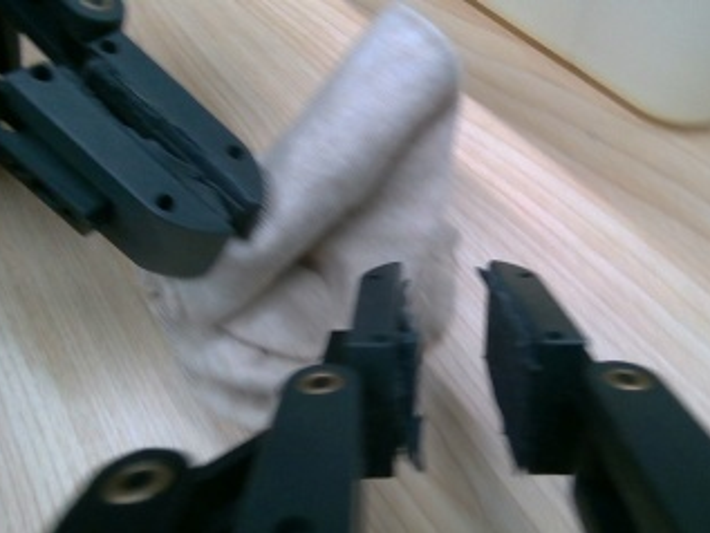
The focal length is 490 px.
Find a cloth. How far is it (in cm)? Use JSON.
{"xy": [357, 166], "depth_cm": 9.1}
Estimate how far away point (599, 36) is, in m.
0.170
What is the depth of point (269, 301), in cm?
10.0
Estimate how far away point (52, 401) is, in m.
0.120
